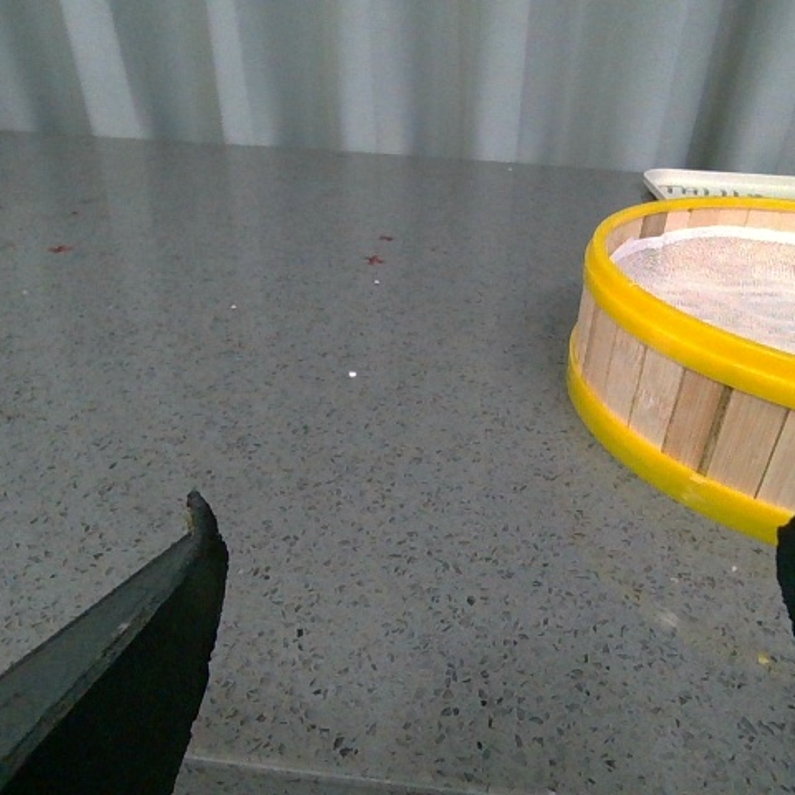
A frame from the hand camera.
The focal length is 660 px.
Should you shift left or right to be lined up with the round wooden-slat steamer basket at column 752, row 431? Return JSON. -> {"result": "right"}
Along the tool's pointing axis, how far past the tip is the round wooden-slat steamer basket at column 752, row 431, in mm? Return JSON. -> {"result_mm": 107}
